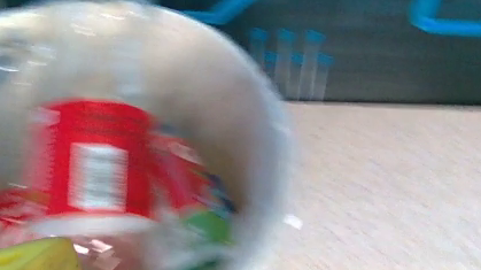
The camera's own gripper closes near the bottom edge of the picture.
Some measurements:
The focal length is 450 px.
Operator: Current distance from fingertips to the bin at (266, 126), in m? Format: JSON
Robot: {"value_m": 0.195}
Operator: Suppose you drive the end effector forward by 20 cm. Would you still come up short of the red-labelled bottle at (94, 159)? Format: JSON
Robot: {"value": false}
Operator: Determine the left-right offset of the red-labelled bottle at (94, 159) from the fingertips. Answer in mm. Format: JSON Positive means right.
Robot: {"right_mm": -108}
